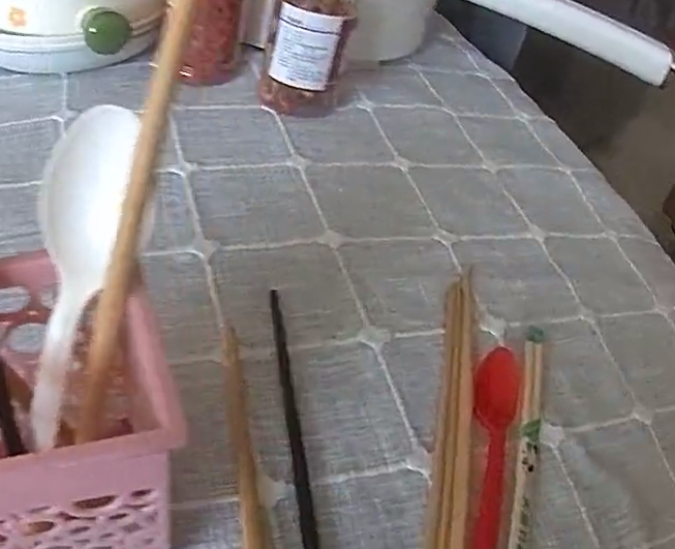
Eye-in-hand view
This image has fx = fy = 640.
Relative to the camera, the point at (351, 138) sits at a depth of 0.44 m.
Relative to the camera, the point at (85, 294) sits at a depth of 0.17 m.
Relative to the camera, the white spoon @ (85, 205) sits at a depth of 0.16 m.
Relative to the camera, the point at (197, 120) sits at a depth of 0.41 m.
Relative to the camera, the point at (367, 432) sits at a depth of 0.27 m.
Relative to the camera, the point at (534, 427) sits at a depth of 0.29 m.
